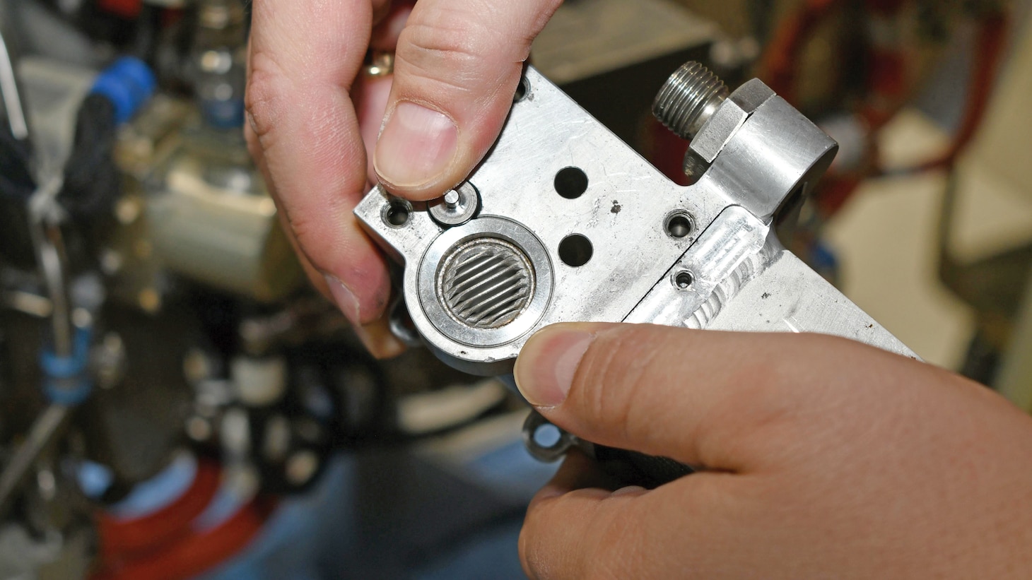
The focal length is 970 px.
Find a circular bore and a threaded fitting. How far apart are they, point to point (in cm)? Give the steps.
Circular bore: pixel (458, 251), depth ≈ 22.6 cm
Threaded fitting: pixel (688, 99), depth ≈ 22.5 cm
Difference across the image ≈ 6.4 cm
Depth difference = 22.6 - 22.5 = 0.1 cm
Distance = √(difference across the image² + depth difference²) = √(6.4² + 0.1²) = 6.4 cm
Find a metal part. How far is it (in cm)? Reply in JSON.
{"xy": [632, 229], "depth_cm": 22.2}
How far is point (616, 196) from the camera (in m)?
0.22
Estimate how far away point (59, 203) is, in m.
0.30
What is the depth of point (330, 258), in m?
0.25
